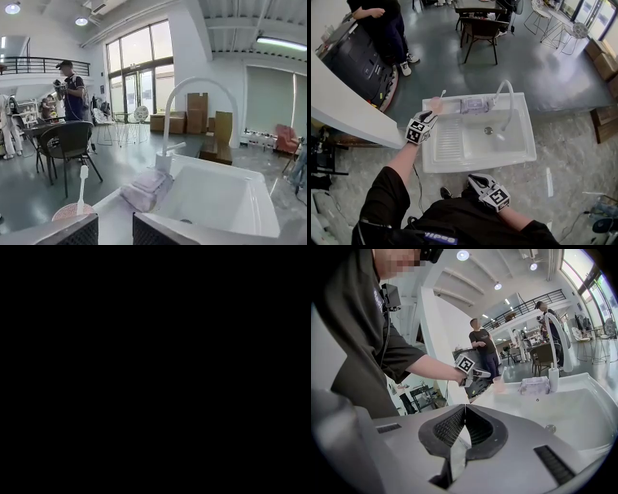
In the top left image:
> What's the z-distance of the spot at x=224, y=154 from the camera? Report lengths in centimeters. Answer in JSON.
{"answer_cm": 271}
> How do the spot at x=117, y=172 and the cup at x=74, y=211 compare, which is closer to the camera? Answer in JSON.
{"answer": "cup at x=74, y=211"}
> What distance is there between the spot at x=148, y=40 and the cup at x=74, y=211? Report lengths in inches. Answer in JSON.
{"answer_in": 240}
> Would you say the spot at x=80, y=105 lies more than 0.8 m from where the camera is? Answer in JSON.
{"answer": true}
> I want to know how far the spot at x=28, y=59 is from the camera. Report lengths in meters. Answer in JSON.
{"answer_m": 3.42}
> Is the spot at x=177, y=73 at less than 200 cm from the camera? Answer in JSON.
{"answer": false}
